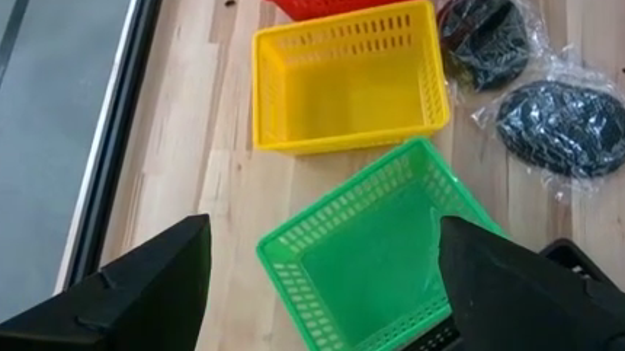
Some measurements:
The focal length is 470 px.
- Picture-wise, does getting the yellow basket at x=349, y=93 to the green basket at x=349, y=255 require moving it down or up?
- Down.
- Tell me if the green basket at x=349, y=255 is on the left or right side of the fingertips as seen in the image.
- Right.
- In the frame, are the jaws right or left of the yellow basket at x=349, y=93?
- Left.
- After the gripper moves 50 centimeters in its pointing direction, are the fingertips short of the point level with the green basket at x=349, y=255?
- No.
